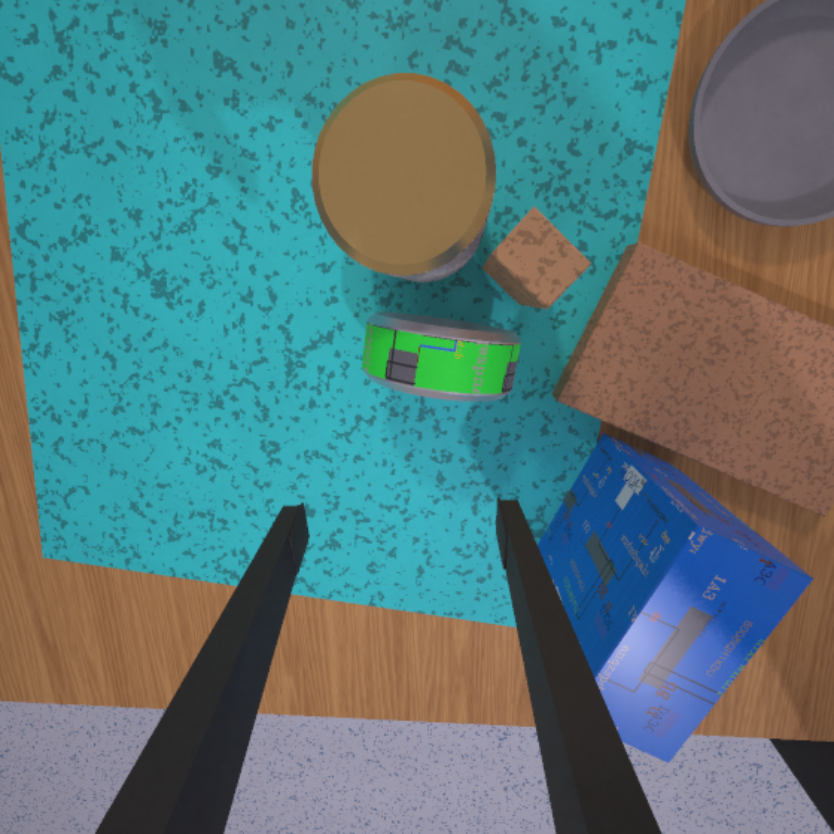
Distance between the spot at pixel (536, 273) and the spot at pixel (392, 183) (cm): 7
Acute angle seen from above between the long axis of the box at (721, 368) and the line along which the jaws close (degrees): 25
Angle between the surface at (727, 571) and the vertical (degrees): 90
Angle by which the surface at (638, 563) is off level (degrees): 90
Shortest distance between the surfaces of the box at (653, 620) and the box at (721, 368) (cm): 1
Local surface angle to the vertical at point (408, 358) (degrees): 71
